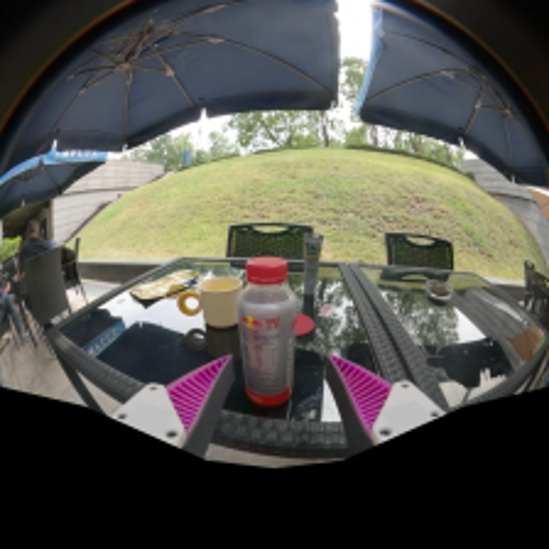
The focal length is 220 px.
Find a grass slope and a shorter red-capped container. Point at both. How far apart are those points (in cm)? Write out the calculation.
Grass slope: at (351, 199), depth ≈ 355.3 cm
Shorter red-capped container: at (268, 310), depth ≈ 19.9 cm
Difference in the image plane ≈ 196.3 cm
Depth difference = 355.3 − 19.9 = 335.4 cm
Total distance = √(difference in the image plane² + depth difference²) = √(196.3² + 335.4²) = 388.6 cm
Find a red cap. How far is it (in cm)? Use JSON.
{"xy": [258, 270], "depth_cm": 20.4}
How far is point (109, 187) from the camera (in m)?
4.195
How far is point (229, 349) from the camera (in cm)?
35.0
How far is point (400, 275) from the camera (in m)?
0.734
